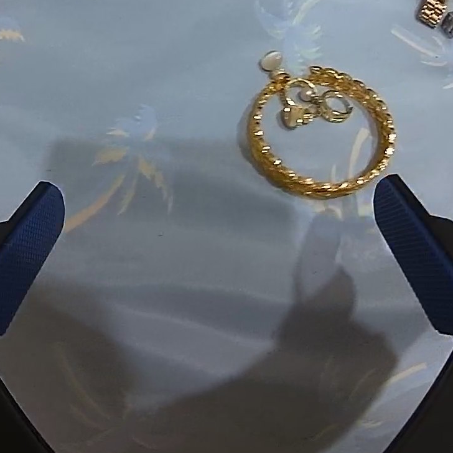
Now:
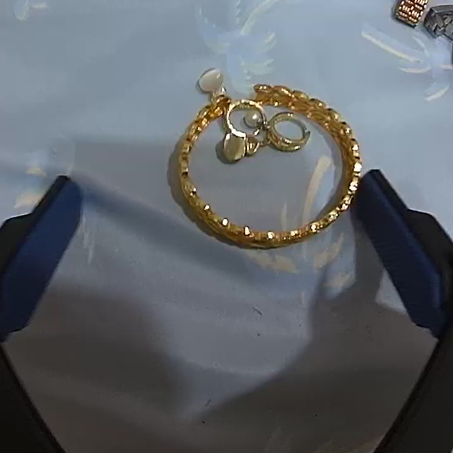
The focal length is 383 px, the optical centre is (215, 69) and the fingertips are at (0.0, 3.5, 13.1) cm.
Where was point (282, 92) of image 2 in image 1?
[330, 74]
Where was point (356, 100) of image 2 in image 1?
[388, 84]
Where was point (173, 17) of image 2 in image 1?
[233, 7]
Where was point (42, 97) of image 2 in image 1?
[118, 69]
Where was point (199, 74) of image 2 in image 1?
[261, 55]
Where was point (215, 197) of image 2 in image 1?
[282, 155]
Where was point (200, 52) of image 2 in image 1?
[260, 37]
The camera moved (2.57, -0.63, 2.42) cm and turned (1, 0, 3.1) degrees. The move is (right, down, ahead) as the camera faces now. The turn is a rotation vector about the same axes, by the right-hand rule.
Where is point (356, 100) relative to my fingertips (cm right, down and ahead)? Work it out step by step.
Same point in image 1: (388, 84)
Lens distortion: too large to triangulate
Depth ≈ 13.8 cm
Right of the camera ≈ 5.3 cm
Down from the camera ≈ 1.2 cm
From the fingertips = (right, down, depth) − fingertips = (5.3, 1.2, 13.8) − (0.0, 3.5, 13.1) = (5.3, -2.3, 0.7) cm
Would the fingertips close on that exact spot? no
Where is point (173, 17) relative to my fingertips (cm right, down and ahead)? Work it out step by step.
Same point in image 1: (233, 7)
Lens distortion: small
Without the rotation = (233, 7) rotated by (-1, 0, -3.1) degrees = (230, 13)
Disparity in x = 230 − 173 = 57 px
Pixels from centre = 230 − 215 = 15 px
Depth = (focal length × move right − pixels from centre × move ahead) / disparity = (383 × 2.57 − 15 × 2.42) / 57 = (984.31 − 36.3) / 57 = 948.01 / 57 = 16.6 cm
Right of the camera = (x − centre x) × depth / focal length = (173 − 215) × 16.6 / 383 = -1.8 cm
Down from the camera = (y − centre y) × depth / focal length = (17 − 69) × 16.6 / 383 = -2.3 cm
From the fingertips = (right, down, depth) − fingertips = (-1.8, -2.3, 16.6) − (0.0, 3.5, 13.1) = (-1.8, -5.8, 3.5) cm
Would the fingertips close on that exact spot? no
